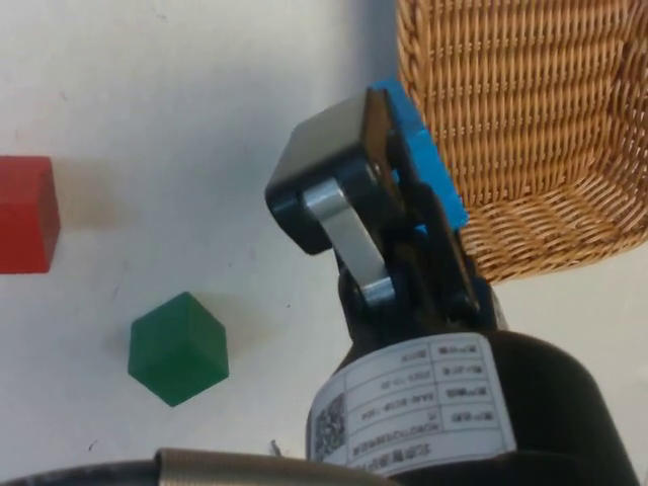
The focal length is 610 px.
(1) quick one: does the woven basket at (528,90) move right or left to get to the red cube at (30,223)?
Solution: Left.
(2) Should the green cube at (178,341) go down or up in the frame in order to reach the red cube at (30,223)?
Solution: Up.
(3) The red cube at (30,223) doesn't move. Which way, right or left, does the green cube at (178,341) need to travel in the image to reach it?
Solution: Left.
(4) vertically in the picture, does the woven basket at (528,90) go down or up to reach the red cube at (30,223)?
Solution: Down.
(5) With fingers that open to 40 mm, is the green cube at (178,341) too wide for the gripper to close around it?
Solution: Yes.
